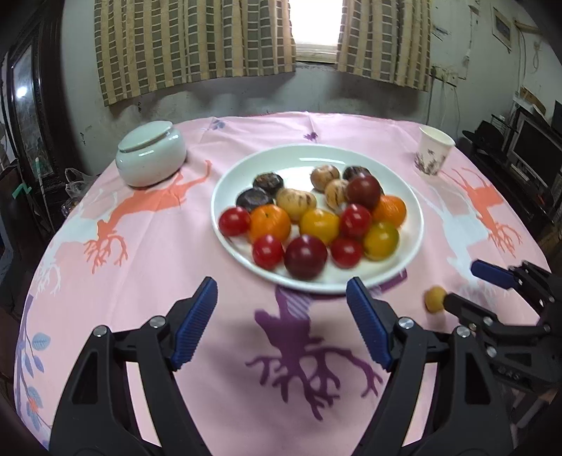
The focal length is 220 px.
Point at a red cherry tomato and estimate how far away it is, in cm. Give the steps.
Location: (235, 219)
Edge pixels: (218, 224), (250, 218)
Size in pixels = sqrt((250 - 218)**2 + (224 - 218)**2) = 33 px
Physical size ~ 3.1 cm
Distance from the camera = focal length * physical size / size in pixels = 220 * 3.1 / 33 = 20.7 cm
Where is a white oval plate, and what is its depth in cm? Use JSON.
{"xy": [295, 162], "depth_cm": 32.8}
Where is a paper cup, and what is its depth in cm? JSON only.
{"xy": [436, 145], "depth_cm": 27.4}
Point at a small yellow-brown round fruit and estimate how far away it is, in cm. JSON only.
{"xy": [434, 298], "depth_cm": 16.2}
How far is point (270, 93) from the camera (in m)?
0.842
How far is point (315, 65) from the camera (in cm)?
74.8
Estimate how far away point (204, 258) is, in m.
0.219
